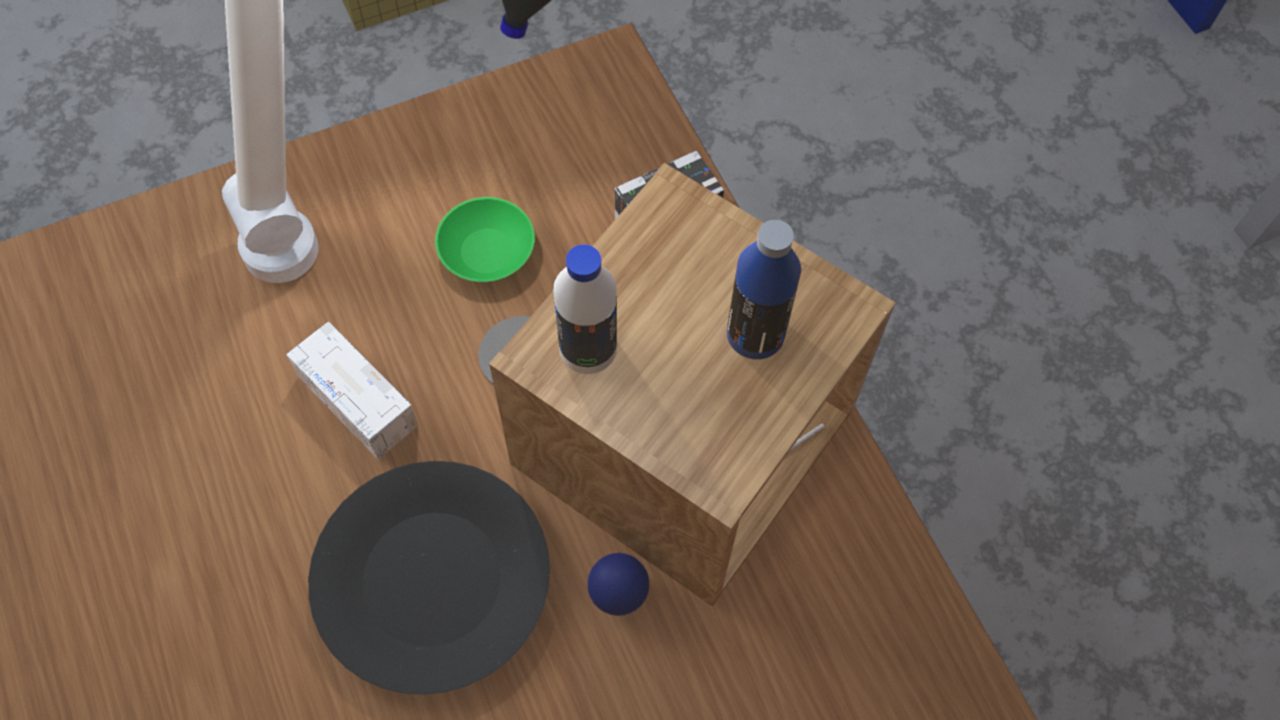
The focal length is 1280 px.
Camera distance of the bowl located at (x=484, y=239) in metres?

Approximately 1.59 metres.

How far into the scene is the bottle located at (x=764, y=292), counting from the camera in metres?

Approximately 1.12 metres.

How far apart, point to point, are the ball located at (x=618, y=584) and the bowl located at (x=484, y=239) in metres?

Approximately 0.49 metres.

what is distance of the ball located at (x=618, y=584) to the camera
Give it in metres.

Approximately 1.33 metres.

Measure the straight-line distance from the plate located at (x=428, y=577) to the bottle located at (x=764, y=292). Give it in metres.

Approximately 0.53 metres.

